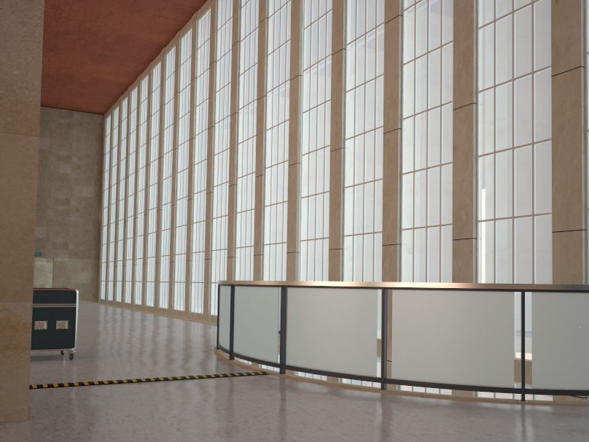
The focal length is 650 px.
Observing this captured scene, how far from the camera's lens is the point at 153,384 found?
10.9m

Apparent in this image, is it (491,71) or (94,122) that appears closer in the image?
(491,71)

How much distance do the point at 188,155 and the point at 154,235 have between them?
834 centimetres

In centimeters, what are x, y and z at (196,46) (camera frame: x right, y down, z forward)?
(-563, -1004, 3798)

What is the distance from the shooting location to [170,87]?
42.6m

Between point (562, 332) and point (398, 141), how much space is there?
10901 mm

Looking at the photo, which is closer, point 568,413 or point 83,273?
point 568,413

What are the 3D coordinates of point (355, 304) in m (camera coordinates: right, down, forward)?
(1.03, 1.41, 10.80)

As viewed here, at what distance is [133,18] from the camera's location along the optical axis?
130ft

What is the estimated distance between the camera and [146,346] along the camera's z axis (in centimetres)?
1729

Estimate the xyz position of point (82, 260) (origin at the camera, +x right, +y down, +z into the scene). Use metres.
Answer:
(-19.54, 3.63, 60.31)

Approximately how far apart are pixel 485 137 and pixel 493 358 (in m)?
8.17

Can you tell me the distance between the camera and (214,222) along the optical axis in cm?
3393

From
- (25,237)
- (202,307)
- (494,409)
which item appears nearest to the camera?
(25,237)

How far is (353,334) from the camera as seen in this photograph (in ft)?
35.4

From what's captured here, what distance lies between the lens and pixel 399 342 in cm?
1024

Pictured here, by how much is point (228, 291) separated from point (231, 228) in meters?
16.8

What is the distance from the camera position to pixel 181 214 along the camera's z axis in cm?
3926

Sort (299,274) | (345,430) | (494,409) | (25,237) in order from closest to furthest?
(345,430), (25,237), (494,409), (299,274)

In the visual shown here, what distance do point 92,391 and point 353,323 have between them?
4311 mm

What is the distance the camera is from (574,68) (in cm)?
1383

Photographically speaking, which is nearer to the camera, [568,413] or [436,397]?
[568,413]

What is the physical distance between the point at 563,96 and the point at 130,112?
142ft
